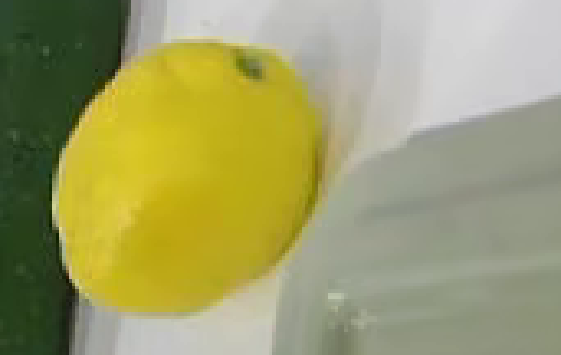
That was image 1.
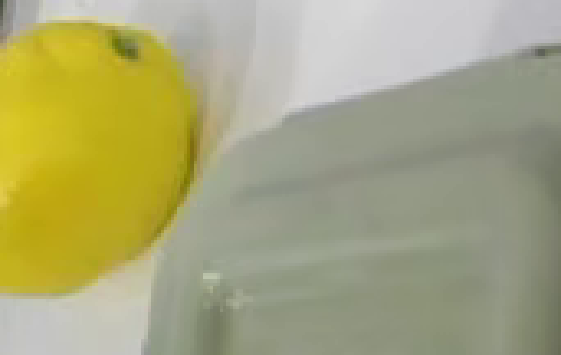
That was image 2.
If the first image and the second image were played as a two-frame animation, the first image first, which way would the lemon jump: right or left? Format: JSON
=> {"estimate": "left"}
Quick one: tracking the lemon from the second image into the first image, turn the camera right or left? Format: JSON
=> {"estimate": "right"}
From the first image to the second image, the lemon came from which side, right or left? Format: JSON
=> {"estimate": "right"}
